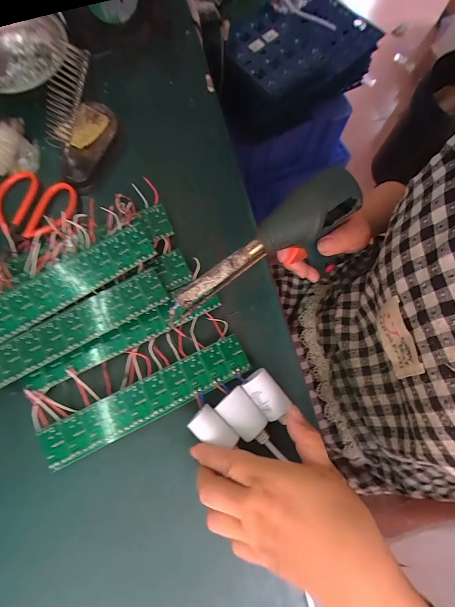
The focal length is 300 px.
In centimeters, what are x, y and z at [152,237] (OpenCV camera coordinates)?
(-8.0, -7.0, 31.8)

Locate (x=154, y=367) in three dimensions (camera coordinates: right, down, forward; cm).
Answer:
(-7.1, 6.2, 29.0)

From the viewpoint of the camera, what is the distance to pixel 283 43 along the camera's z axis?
0.599m

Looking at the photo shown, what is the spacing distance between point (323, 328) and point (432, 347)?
0.562ft

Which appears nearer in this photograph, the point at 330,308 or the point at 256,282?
the point at 256,282

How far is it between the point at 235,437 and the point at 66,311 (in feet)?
0.637

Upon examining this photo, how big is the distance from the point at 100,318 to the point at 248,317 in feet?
0.475

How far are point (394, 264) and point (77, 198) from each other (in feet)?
1.088

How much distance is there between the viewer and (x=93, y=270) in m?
0.282

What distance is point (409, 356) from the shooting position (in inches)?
8.76

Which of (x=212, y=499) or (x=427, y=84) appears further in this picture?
(x=427, y=84)

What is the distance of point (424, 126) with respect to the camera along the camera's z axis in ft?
3.547

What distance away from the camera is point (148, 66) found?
0.371 metres

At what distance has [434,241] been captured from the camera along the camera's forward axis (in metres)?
0.207

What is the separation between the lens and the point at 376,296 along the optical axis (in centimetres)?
26.4

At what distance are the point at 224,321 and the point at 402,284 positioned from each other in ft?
0.536

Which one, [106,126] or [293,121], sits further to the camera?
[293,121]

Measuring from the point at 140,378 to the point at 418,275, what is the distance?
0.249 m

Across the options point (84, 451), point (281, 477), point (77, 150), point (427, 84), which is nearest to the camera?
point (281, 477)

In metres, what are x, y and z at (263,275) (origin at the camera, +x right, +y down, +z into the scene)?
(0.037, -0.029, 0.307)

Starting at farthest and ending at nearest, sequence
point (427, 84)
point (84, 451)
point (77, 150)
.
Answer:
point (427, 84)
point (77, 150)
point (84, 451)

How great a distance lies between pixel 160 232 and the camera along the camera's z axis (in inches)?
12.56

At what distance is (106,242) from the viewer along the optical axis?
0.285 m
